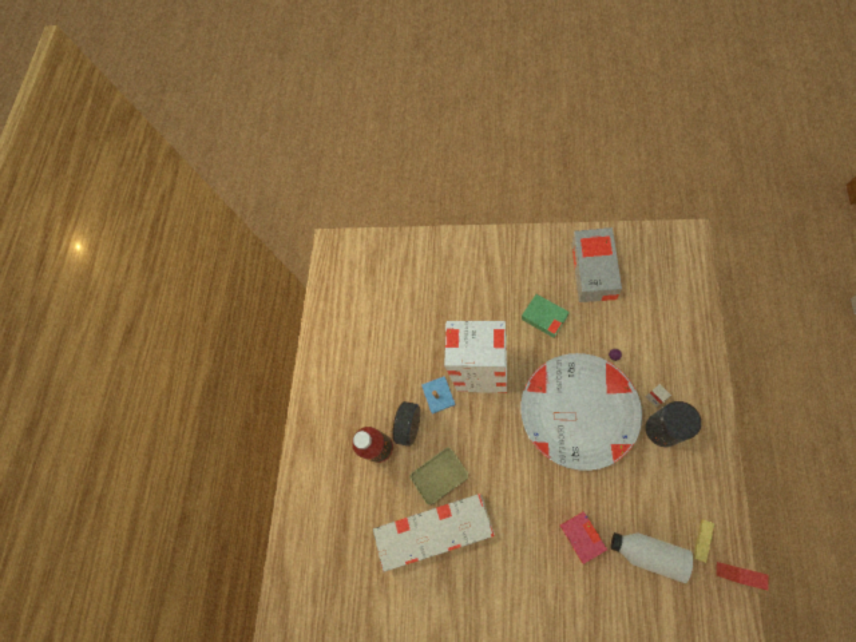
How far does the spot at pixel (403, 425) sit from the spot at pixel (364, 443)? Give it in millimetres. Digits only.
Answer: 87
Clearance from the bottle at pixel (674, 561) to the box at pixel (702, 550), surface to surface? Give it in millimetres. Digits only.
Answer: 14
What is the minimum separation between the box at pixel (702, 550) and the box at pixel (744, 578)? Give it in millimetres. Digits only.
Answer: 19
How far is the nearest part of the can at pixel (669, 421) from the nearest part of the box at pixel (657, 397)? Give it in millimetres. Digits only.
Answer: 11
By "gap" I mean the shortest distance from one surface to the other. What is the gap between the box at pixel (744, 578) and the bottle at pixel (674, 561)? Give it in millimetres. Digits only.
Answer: 52
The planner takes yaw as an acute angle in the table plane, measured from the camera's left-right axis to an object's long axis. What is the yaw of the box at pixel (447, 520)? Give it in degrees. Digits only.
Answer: 17
